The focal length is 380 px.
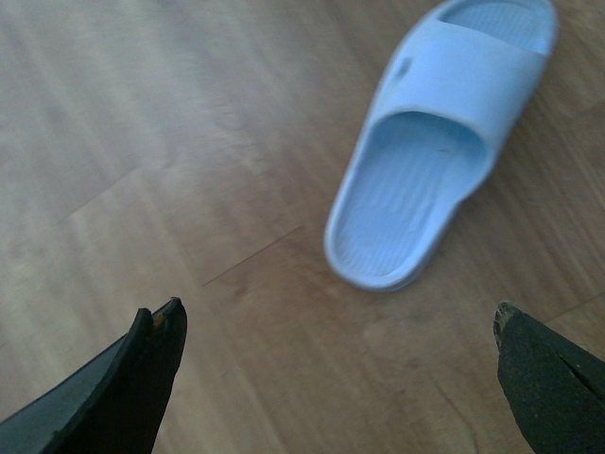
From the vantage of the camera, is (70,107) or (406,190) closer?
(406,190)

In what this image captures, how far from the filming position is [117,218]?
0.36m

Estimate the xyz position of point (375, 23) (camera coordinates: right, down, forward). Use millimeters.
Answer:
(60, -171, 307)

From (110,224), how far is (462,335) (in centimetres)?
33.3

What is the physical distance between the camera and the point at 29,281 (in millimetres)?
383

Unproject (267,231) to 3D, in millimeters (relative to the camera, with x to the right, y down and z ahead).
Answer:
(-30, -1, 328)

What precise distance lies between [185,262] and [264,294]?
0.08 m

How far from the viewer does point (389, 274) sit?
289 mm

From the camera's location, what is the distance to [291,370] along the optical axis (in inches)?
12.66

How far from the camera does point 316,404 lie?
1.037 ft

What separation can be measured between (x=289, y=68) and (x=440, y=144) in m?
0.14

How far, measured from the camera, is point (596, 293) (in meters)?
0.27

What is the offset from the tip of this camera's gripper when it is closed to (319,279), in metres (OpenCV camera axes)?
(0.006, 0.018, 0.215)

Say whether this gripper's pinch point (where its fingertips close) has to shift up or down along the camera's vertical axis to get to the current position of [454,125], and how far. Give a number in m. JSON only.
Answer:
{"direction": "up", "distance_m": 0.097}

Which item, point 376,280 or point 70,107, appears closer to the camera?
point 376,280

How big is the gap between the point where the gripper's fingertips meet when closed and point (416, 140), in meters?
0.21

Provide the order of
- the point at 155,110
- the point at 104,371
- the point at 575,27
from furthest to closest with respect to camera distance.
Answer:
the point at 155,110
the point at 575,27
the point at 104,371

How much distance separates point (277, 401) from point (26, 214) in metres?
0.32

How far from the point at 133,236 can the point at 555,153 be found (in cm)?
36.3

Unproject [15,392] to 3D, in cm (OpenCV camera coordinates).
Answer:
(-29.0, 16.2, 37.8)

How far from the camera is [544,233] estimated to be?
276mm

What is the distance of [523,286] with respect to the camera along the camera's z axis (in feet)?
0.92

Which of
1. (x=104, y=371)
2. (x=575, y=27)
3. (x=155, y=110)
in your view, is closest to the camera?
(x=104, y=371)

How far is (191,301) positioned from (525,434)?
0.30 meters

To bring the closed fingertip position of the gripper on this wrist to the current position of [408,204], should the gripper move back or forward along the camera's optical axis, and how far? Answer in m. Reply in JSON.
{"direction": "forward", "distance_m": 0.182}

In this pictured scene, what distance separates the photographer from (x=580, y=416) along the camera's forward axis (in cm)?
7.1

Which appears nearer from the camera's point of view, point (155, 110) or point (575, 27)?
point (575, 27)
